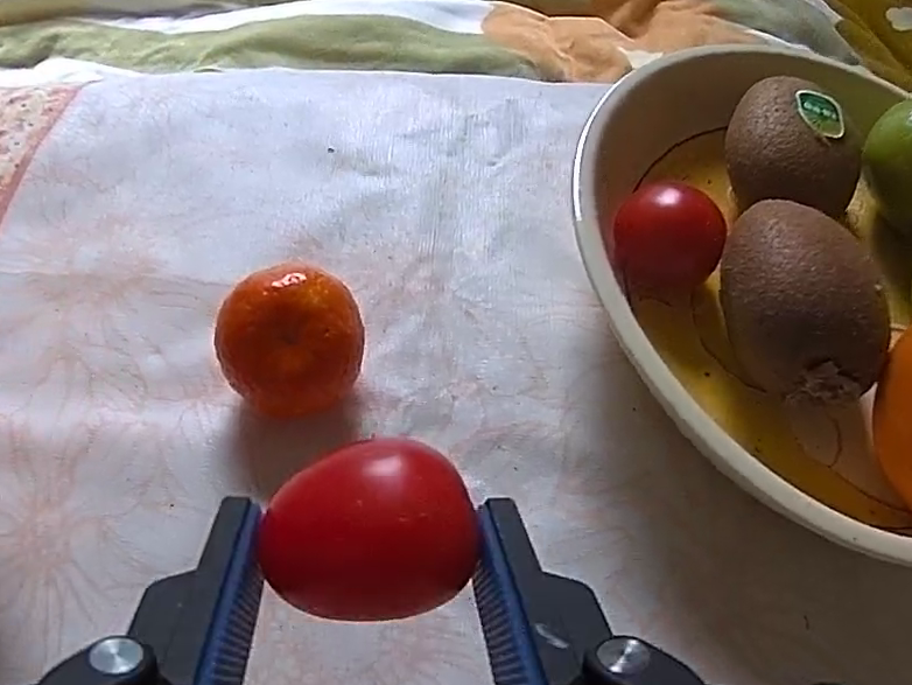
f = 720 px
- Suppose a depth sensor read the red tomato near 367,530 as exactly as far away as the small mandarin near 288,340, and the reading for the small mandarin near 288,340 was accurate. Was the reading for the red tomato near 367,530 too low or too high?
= too high
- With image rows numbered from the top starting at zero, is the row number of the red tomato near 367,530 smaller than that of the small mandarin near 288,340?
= no
